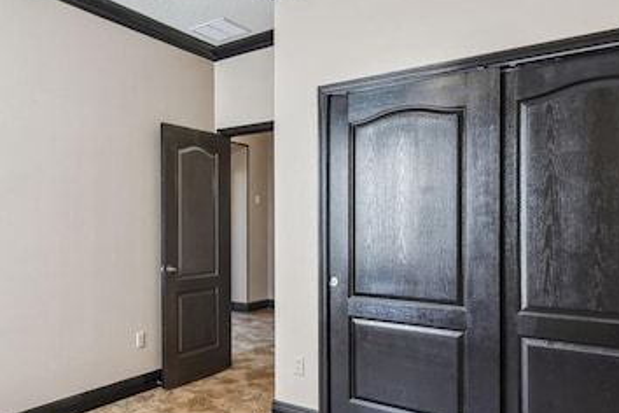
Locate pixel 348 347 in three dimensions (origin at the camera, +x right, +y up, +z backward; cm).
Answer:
(22, -86, -324)

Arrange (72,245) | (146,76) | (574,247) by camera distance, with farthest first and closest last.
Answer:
(146,76) → (72,245) → (574,247)

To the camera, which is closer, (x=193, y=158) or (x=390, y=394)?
(x=390, y=394)

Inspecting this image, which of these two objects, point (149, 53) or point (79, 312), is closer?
point (79, 312)

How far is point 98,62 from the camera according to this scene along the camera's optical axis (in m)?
3.60

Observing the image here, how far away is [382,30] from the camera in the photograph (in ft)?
10.5

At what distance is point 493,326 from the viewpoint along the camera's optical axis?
286 cm

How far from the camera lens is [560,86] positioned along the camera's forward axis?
2.75 metres

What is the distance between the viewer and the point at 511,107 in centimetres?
287

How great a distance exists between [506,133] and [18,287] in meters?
2.92

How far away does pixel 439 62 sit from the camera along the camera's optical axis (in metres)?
3.02

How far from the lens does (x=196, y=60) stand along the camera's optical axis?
4.50 metres

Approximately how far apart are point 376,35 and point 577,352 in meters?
1.97

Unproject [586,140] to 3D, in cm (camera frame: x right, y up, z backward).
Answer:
(125, 30, -269)

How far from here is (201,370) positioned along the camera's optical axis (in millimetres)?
4311

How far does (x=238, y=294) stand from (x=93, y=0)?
494cm

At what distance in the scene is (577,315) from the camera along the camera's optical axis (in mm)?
2699

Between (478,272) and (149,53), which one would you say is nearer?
(478,272)

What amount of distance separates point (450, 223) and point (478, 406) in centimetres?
96

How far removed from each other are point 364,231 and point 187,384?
207 cm

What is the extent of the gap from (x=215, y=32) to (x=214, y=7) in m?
0.43

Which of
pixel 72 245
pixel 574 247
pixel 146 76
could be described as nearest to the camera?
pixel 574 247

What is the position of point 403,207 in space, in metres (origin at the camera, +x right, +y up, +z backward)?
(0.50, -0.01, -3.09)
